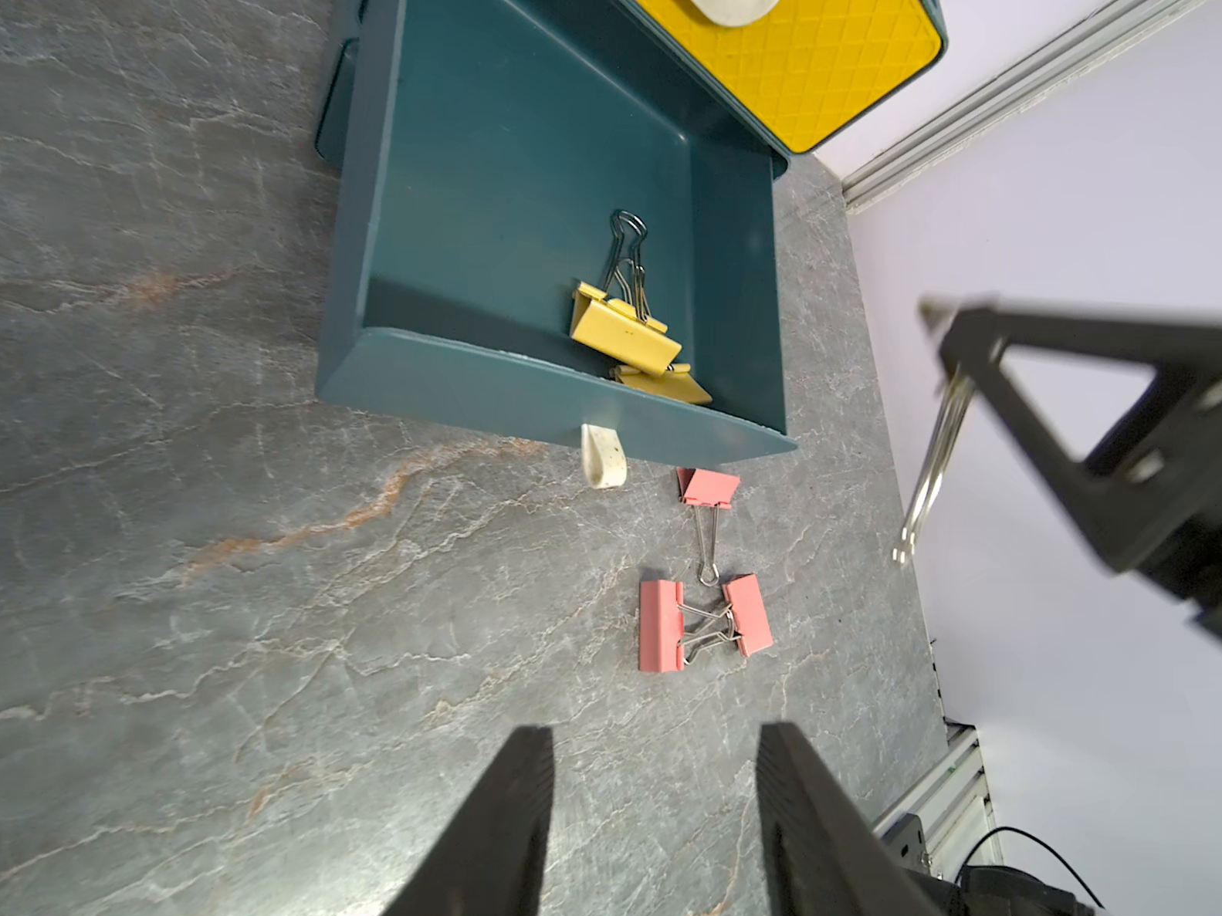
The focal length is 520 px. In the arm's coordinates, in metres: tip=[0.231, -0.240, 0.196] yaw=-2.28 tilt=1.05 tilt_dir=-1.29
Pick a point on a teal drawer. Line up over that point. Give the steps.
Teal drawer: at (529, 117)
Going straight down, the gripper lands at: (349, 698)
Offset right in the image ≈ 0.009 m
Offset up in the image ≈ 0.233 m
Image right, in the arm's axes = (cos(yaw), sin(yaw)) = (cos(-2.28), sin(-2.28)) = (-0.651, -0.759)
Image up, in the arm's axes = (-sin(yaw), cos(yaw)) = (0.759, -0.651)
Move = offset right × image right + offset up × image up = 0.009 × (-0.651, -0.759) + 0.233 × (0.759, -0.651) = (0.171, -0.159) m
New position = tip + move = (0.231, -0.240) + (0.171, -0.159) = (0.402, -0.399) m
Length of the move = √(0.171² + (-0.159)²) = 0.233 m
Lined up before the move (within 0.02 m)? 0.233 ≥ 0.02, so no
